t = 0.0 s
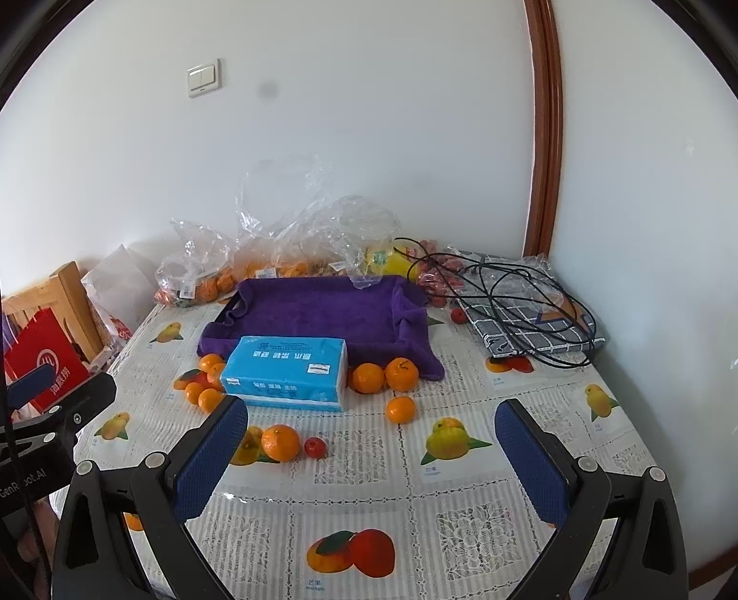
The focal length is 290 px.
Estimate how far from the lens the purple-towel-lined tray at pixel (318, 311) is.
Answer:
53.5 cm
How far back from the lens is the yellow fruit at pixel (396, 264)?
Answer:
59.9 cm
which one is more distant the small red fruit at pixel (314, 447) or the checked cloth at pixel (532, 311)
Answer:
the checked cloth
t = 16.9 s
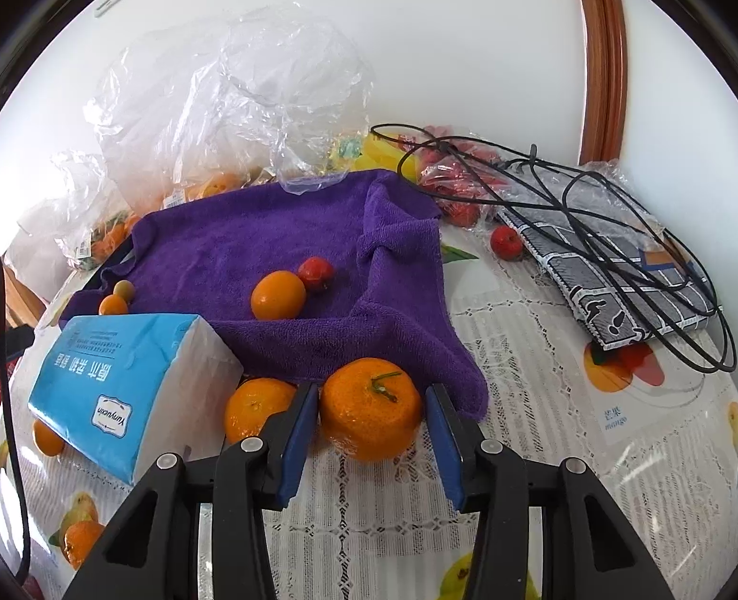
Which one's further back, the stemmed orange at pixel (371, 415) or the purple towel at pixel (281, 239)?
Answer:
the purple towel
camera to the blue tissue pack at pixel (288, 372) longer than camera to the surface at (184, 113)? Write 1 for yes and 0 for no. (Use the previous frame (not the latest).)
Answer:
0
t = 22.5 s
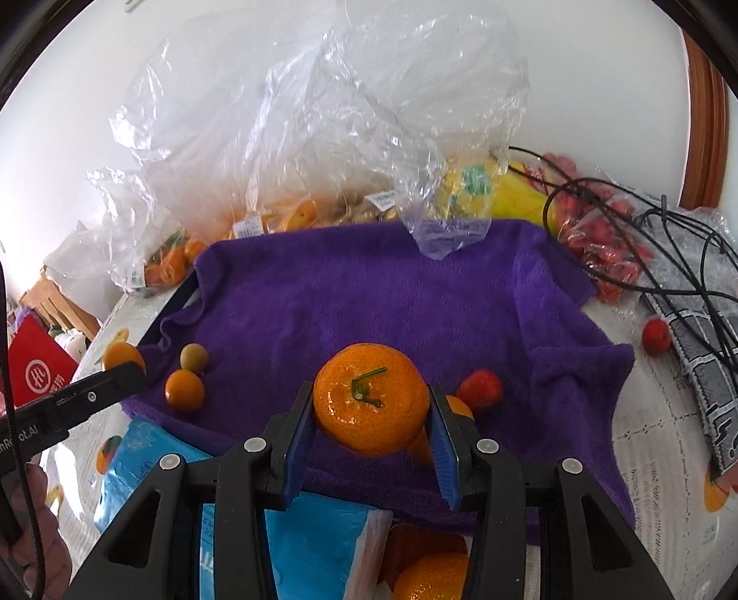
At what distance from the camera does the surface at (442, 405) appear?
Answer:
9.4 cm
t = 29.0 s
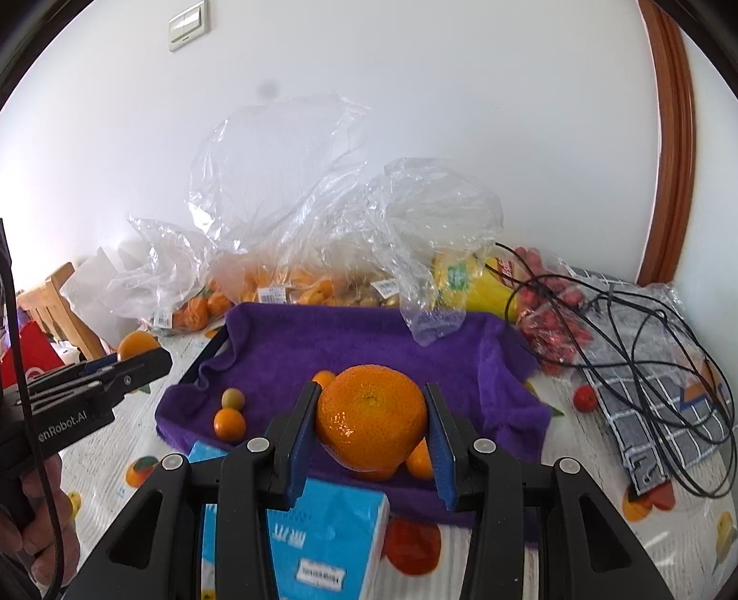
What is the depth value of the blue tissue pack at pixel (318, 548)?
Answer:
11.7 cm
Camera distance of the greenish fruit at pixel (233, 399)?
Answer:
26.0 cm
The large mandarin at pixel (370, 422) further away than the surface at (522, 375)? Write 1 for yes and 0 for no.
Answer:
0
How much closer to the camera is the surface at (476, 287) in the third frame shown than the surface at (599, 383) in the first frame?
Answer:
12.8 cm
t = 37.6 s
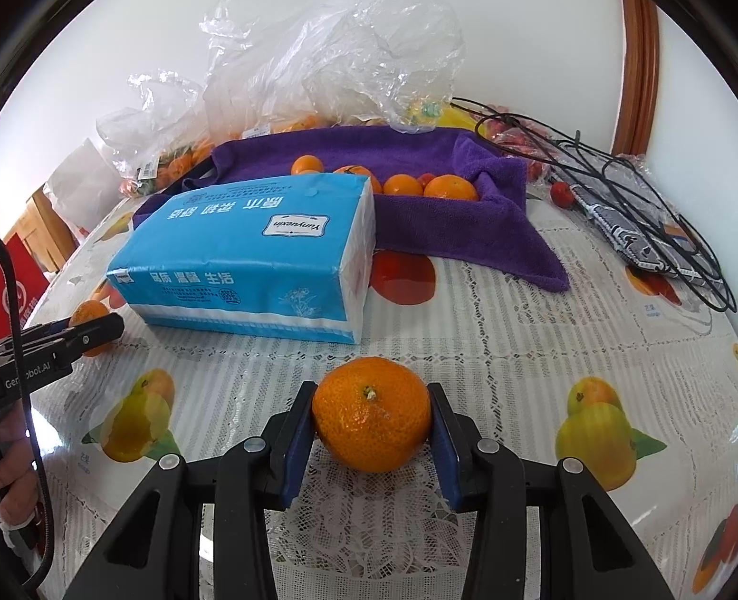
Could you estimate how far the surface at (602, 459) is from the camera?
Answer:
8.9 cm
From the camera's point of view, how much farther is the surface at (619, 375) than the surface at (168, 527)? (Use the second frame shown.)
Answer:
8.8 cm
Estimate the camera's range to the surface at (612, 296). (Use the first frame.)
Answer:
42.4 cm
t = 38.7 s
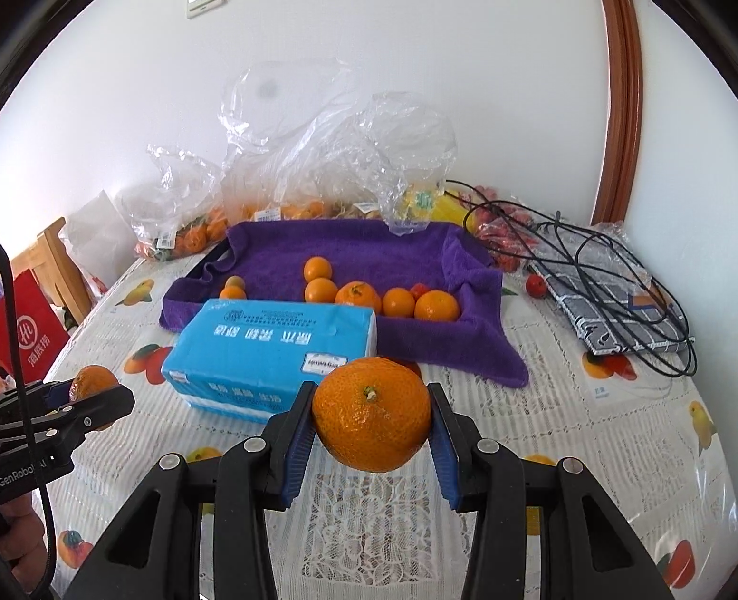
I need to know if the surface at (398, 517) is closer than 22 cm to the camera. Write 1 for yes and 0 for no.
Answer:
1
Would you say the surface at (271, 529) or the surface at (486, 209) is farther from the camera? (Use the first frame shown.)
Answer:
the surface at (486, 209)
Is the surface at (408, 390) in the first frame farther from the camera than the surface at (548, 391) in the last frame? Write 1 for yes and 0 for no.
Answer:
1
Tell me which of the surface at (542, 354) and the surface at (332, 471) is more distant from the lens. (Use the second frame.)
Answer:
the surface at (542, 354)
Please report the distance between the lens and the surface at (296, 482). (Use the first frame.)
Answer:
26.1 cm
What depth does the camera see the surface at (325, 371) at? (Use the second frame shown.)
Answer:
14.1 cm
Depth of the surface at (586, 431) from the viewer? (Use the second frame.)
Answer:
10.9 cm
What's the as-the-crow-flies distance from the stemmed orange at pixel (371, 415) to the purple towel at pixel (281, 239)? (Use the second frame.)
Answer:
21.0 cm
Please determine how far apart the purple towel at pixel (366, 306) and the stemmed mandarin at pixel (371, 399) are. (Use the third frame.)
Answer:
13.6 cm
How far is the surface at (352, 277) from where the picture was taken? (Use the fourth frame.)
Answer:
37.3 cm
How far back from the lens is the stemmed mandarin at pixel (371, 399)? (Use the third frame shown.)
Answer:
9.2 cm
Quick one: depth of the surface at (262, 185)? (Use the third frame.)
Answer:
25.6 cm
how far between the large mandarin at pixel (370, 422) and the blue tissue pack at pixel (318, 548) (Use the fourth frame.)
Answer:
10.7 cm
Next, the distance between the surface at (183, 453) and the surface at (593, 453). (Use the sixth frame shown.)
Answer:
32.6 cm
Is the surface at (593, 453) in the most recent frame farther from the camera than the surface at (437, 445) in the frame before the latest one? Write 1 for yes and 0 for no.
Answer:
1
